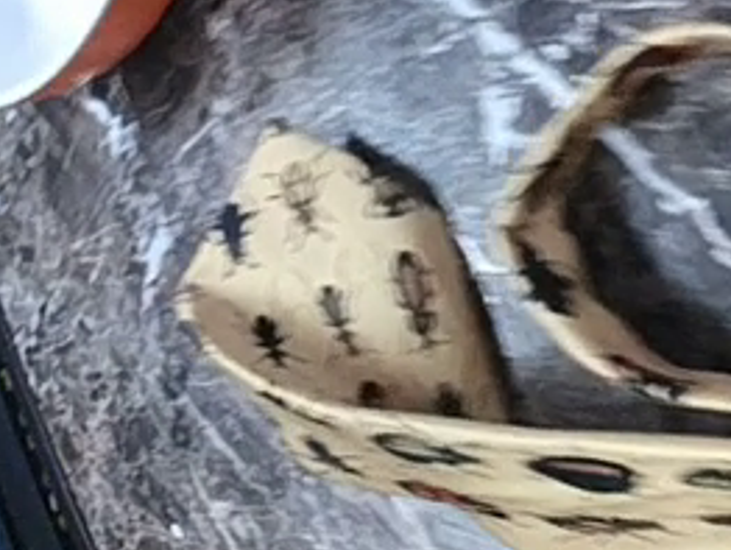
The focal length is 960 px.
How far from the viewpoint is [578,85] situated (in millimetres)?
230

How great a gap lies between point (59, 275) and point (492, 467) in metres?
0.188

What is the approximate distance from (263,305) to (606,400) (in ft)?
0.300

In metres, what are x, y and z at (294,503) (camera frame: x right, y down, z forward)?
(-0.022, 0.068, 0.280)

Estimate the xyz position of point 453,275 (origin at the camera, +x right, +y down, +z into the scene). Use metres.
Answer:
(0.022, 0.000, 0.244)

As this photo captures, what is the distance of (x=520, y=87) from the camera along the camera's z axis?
0.781 ft

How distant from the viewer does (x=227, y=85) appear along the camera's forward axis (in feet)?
0.940

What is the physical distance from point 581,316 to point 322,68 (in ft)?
0.350

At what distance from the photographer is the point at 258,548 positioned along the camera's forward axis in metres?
0.288

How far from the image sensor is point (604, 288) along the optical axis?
22.9 cm

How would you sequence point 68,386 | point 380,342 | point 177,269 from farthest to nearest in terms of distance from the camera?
point 68,386 > point 177,269 > point 380,342

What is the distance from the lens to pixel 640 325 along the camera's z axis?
22.5 centimetres

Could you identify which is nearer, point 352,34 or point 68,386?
point 352,34

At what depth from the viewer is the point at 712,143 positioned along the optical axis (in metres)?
0.214

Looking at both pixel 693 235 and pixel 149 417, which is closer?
pixel 693 235

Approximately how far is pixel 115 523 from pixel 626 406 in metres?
0.184

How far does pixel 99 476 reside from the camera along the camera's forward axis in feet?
1.056
